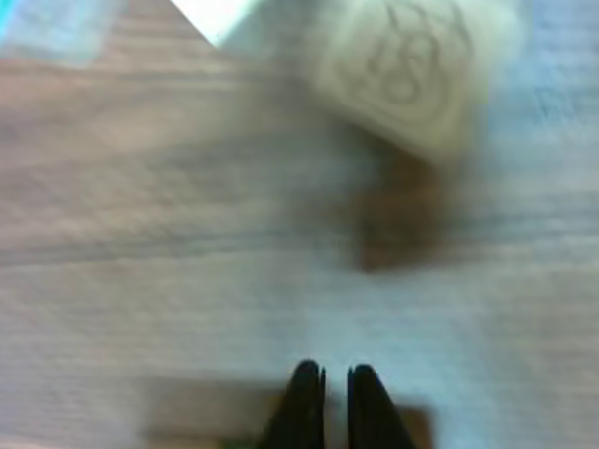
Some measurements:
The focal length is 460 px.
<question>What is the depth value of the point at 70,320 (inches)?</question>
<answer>I'd say 5.9 in.</answer>
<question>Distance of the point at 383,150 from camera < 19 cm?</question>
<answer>yep</answer>
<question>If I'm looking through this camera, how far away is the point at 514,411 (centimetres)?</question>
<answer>11.9 cm, roughly.</answer>
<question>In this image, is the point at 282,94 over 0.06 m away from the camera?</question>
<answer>yep</answer>
